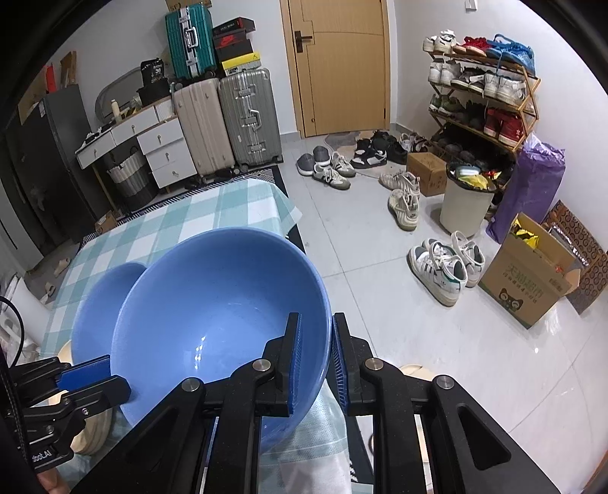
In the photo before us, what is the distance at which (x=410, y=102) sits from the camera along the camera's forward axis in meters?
1.83

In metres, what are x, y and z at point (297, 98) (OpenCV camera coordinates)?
(-0.171, -1.579, 1.837)

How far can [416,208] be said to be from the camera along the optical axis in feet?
3.45

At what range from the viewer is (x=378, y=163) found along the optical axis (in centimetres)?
154.9

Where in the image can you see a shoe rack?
(483, 91)

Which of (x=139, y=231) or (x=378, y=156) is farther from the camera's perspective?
(x=378, y=156)

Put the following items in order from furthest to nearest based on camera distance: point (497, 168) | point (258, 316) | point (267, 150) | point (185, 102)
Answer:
point (267, 150) → point (185, 102) → point (497, 168) → point (258, 316)

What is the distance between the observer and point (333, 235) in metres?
1.14

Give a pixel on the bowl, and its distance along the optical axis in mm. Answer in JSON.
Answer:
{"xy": [213, 315], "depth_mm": 210}

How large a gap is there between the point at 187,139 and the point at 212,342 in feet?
5.80

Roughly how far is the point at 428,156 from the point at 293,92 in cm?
140.3

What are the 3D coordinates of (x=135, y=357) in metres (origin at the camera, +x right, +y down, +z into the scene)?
(-0.152, 0.080, 0.139)

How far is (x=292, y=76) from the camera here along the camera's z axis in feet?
5.41

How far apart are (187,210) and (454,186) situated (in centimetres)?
109.7

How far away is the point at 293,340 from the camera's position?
9.3 centimetres

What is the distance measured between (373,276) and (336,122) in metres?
1.91

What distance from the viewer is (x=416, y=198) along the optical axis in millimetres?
1081

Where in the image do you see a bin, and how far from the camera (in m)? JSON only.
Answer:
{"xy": [465, 201], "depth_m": 0.903}

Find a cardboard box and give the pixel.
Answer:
(528, 281)

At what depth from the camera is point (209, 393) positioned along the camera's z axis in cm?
6.7

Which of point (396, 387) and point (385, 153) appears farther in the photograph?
point (385, 153)
